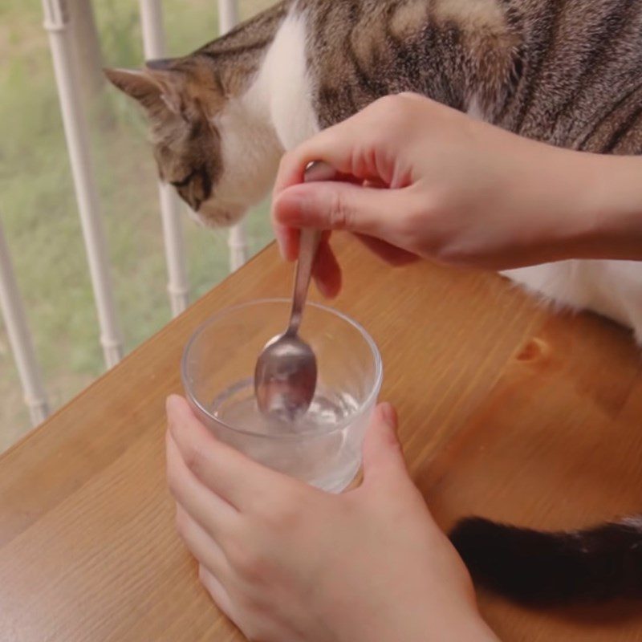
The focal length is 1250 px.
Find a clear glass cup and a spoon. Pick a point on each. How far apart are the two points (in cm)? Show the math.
Clear glass cup: at (329, 408), depth: about 55.8 cm
Spoon: at (288, 347), depth: about 54.4 cm
Difference in the image plane: about 3.3 cm
Depth difference = 55.8 - 54.4 = 1.4 cm
Distance = sqrt(difference in the image plane^2 + depth difference^2) = sqrt(3.3^2 + 1.4^2) = 3.6 cm
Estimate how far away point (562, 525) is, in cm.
52.7
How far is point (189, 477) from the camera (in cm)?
50.2
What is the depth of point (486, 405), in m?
0.580
